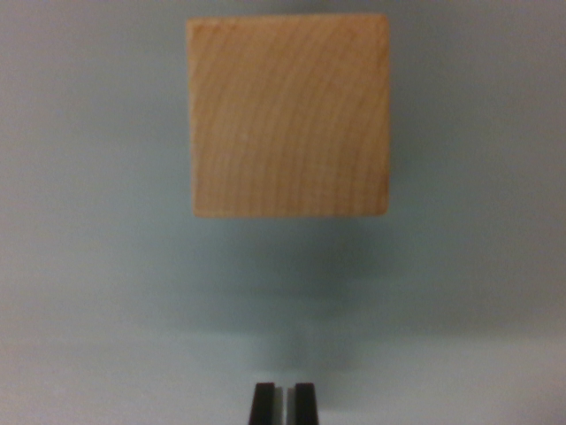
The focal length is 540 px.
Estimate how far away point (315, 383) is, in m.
0.165
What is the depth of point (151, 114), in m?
0.160
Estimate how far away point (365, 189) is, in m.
0.118
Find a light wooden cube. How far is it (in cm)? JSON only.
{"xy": [289, 90], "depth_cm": 11.6}
